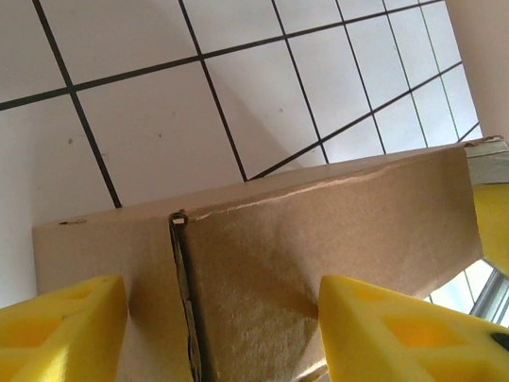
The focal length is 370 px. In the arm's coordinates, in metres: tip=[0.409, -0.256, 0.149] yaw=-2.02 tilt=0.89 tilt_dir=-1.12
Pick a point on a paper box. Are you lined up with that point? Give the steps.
Paper box: at (291, 250)
Where the gripper would land if it went straight down: (220, 293)
Error right in the picture ≈ 0.010 m
Error up in the picture ≈ 0.011 m
Picture right, in the arm's axes = (cos(yaw), sin(yaw)) = (cos(-2.02), sin(-2.02)) = (-0.434, -0.901)
Picture up, in the arm's axes = (-sin(yaw), cos(yaw)) = (0.901, -0.434)
Move = error right × picture right + error up × picture up = 0.010 × (-0.434, -0.901) + 0.011 × (0.901, -0.434) = (0.006, -0.014) m
New position = tip + move = (0.409, -0.256) + (0.006, -0.014) = (0.415, -0.270) m
Length of the move = √(0.006² + (-0.014)²) = 0.015 m
Lined up (within 0.02 m)? 0.015 < 0.02, so yes
